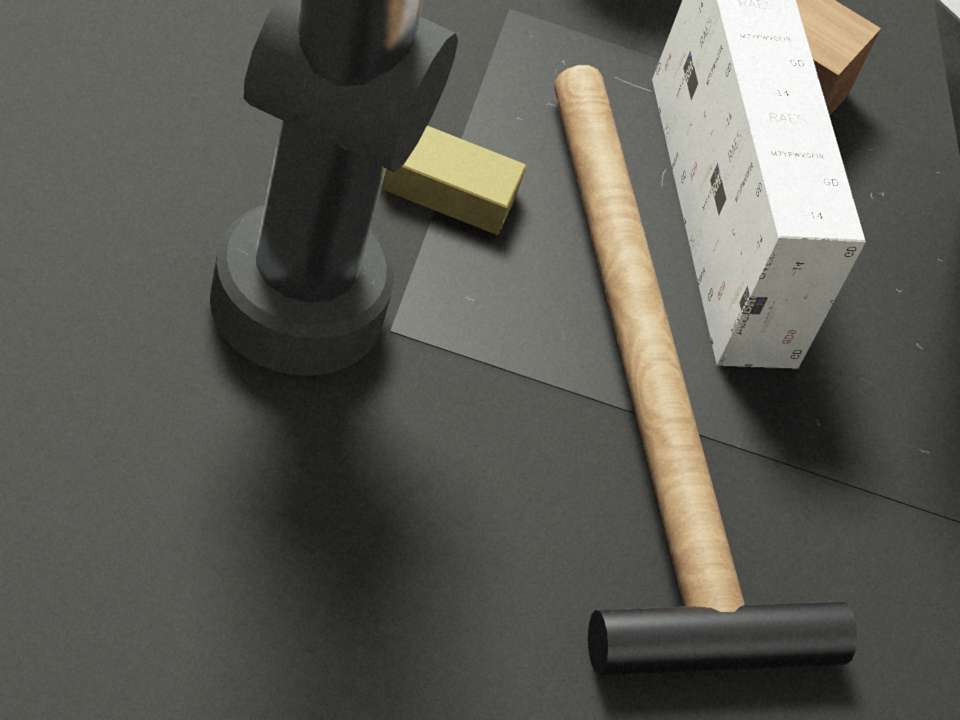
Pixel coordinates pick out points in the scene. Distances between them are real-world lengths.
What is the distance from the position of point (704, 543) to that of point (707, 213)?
0.188 m

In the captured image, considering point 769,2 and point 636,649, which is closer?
point 636,649

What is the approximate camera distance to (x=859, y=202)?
1101 mm

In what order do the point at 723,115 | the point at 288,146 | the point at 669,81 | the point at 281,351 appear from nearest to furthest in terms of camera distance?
the point at 288,146
the point at 281,351
the point at 723,115
the point at 669,81

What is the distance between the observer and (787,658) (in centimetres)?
90.1

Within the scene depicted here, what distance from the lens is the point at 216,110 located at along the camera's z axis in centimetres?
104.7

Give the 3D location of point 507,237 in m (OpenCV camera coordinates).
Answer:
(0.013, -0.059, 1.035)

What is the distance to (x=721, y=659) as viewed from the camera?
893 millimetres

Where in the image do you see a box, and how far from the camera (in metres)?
(458, 180), 1.022 metres

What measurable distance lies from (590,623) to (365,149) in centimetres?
21.9

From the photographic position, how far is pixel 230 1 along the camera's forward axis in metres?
1.095

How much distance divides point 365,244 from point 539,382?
0.358ft

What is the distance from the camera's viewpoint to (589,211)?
1.036m

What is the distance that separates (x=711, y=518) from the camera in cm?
92.7

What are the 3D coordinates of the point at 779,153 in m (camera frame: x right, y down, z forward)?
(0.135, -0.093, 0.973)

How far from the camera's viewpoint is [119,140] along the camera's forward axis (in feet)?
3.354

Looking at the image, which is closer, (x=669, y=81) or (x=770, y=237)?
(x=770, y=237)

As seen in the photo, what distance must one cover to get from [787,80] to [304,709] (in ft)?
1.221
